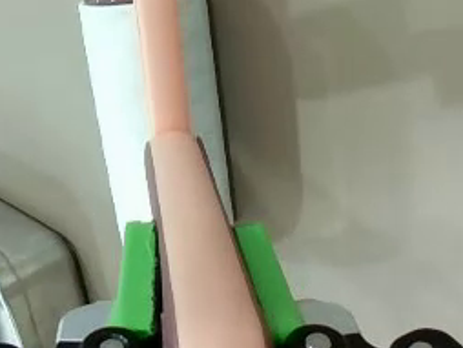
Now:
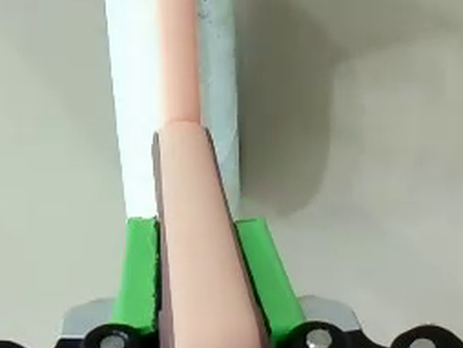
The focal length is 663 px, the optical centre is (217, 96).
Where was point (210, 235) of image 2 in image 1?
moved
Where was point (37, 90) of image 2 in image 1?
out of view
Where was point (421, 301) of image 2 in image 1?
out of view
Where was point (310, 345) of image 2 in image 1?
on the gripper
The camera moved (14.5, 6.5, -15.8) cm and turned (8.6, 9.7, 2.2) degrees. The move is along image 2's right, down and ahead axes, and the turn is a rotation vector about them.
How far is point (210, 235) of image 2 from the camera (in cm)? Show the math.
Same point in image 1: it moved, so can't triangulate
Estimated depth: about 13.5 cm
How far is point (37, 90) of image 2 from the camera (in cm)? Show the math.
Same point in image 1: out of view, so can't triangulate
Estimated depth: about 34.9 cm
